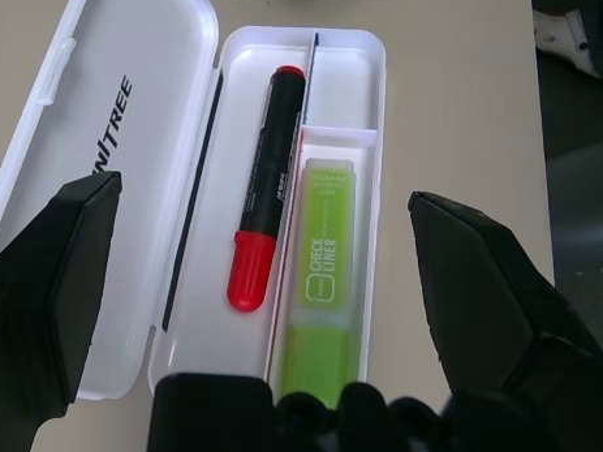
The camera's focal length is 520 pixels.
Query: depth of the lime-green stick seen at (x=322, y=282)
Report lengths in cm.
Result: About 21.7 centimeters from the camera.
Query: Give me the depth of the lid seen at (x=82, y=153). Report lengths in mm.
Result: That's 200 millimeters.
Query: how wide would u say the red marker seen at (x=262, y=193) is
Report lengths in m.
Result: 0.017 meters wide.
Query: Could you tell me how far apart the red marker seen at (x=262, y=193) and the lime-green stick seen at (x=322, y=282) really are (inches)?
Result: My estimate is 1.9 inches.
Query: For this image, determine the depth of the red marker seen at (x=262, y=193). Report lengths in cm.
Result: Close to 23.7 centimeters.
